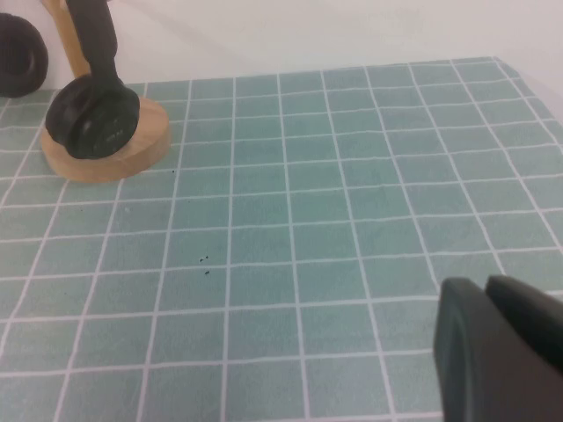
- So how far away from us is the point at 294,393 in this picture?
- About 31.2cm from the camera.
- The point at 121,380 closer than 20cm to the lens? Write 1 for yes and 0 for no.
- 0
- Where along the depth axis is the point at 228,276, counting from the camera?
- The camera is 38.2cm from the point at 228,276.
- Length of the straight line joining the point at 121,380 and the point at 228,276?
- 10.0cm
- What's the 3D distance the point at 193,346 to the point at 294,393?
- ~7.1cm
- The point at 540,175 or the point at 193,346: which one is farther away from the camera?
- It's the point at 540,175.
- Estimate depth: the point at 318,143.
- 50.1cm from the camera.
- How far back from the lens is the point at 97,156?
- Its depth is about 45.4cm.
